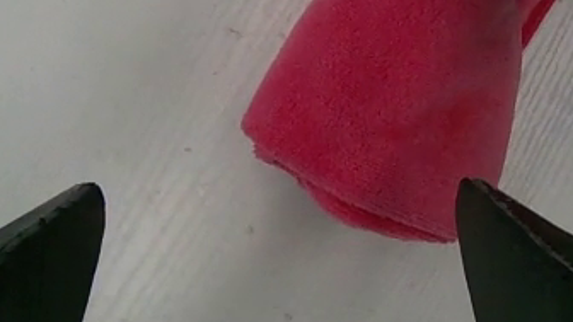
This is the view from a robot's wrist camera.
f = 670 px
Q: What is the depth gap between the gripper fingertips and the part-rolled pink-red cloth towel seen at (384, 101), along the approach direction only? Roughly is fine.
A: 0.04 m
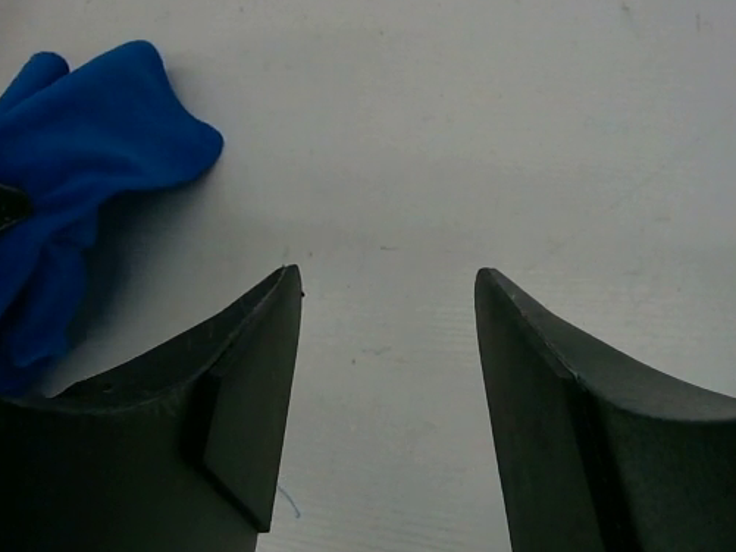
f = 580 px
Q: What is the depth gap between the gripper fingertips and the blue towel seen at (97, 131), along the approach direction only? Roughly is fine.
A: 0.16 m
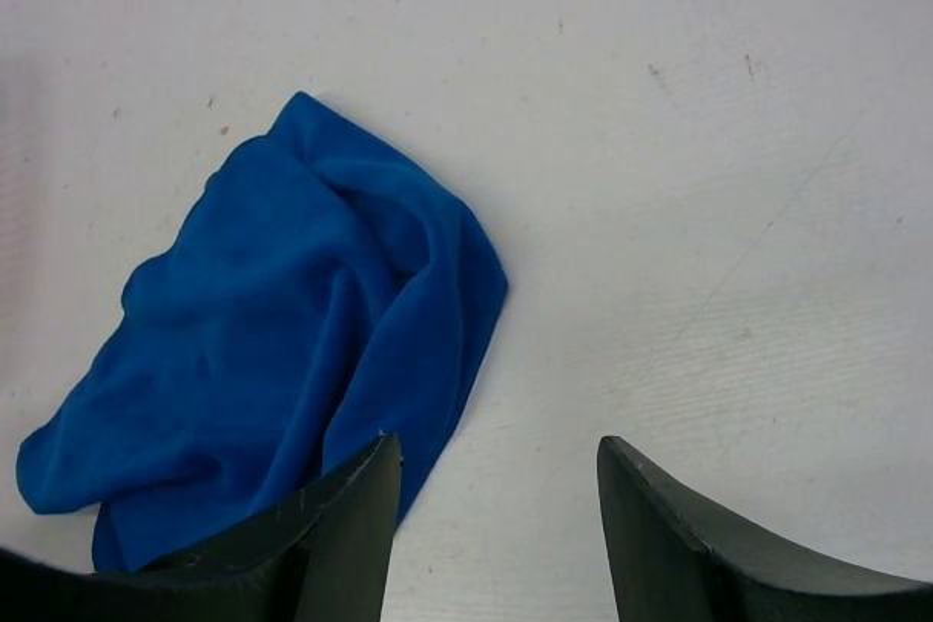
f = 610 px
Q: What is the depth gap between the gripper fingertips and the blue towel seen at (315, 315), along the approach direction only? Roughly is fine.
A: 0.14 m
